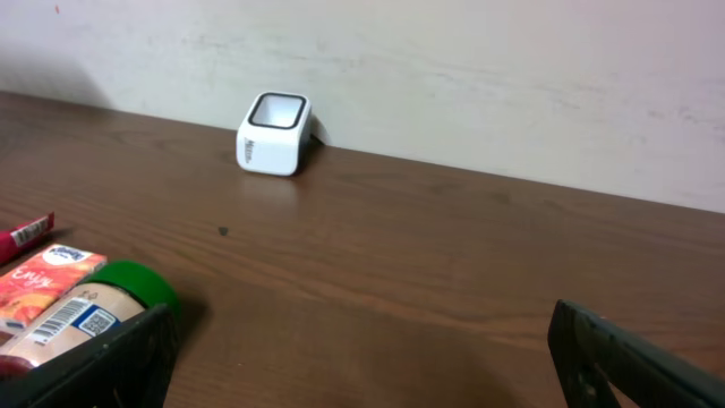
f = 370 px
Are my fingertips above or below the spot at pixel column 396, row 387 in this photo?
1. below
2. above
2.
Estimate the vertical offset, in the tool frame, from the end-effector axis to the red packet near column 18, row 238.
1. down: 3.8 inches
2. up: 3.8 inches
1.
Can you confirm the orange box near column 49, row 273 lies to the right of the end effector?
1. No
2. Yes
1.
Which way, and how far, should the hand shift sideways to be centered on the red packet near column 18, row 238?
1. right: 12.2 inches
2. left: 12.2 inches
2.
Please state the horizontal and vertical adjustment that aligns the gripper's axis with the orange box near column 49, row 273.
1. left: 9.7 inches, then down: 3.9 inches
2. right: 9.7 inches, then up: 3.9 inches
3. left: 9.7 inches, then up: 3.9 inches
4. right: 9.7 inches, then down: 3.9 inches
1.
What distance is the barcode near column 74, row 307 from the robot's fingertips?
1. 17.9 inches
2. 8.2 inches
2.
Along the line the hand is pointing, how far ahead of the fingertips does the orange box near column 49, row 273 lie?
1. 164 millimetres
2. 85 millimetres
1.
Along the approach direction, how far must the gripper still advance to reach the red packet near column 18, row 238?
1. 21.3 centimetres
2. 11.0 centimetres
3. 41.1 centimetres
1.
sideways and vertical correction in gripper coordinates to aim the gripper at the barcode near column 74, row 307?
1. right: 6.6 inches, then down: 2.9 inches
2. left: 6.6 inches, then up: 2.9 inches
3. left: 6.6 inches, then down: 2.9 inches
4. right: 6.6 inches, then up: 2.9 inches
3.
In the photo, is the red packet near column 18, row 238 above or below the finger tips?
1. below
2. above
2.
